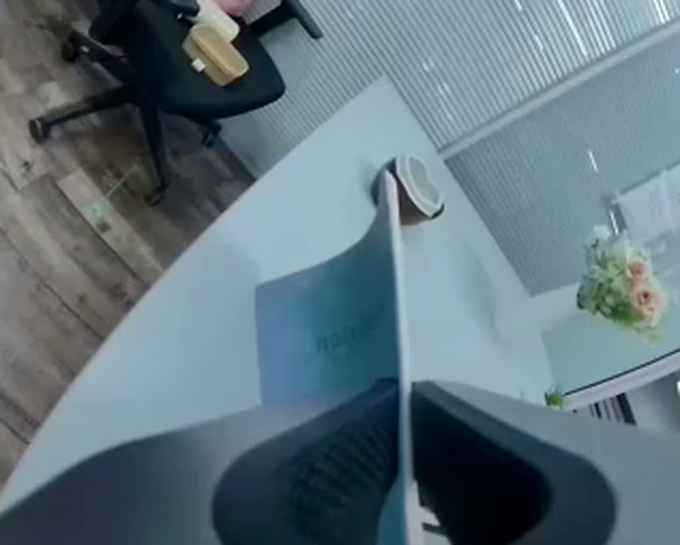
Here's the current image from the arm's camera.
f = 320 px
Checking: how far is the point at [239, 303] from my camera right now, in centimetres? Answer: About 21.1 cm.
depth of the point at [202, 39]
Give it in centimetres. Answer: About 64.9 cm.
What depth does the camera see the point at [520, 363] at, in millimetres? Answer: About 654 mm.
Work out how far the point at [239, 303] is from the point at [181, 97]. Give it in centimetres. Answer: About 63.3 cm.
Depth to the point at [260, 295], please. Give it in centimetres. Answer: About 22.1 cm.
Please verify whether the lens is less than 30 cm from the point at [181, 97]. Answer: No.
